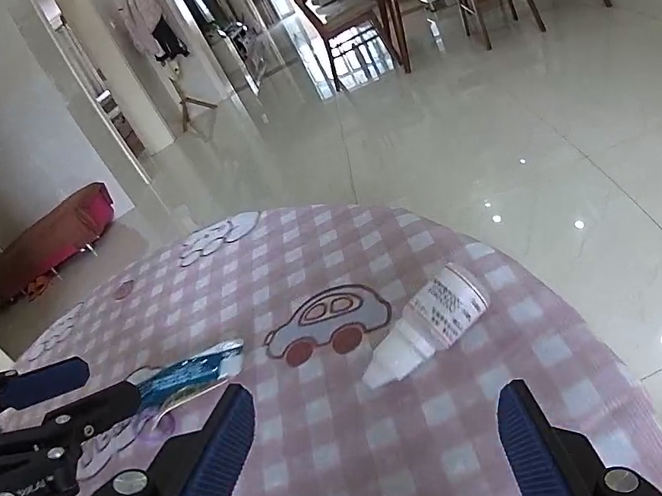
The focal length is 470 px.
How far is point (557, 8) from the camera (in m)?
2.60
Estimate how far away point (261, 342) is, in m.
0.23
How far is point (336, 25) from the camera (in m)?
2.57
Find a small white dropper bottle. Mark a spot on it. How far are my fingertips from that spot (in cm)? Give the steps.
Where the fingertips would meet: at (382, 398), depth ≈ 12.9 cm
Small white dropper bottle: at (435, 326), depth ≈ 18.4 cm
Forward = object depth - fingertip depth = 18.4 - 12.9 = 5.5 cm
Right of the fingertips ≈ 2.1 cm
Down from the fingertips ≈ -1.4 cm
Total distance = √(forward² + right² + down²) = √(5.5² + 2.1² + (-1.4)²) = 6.1 cm
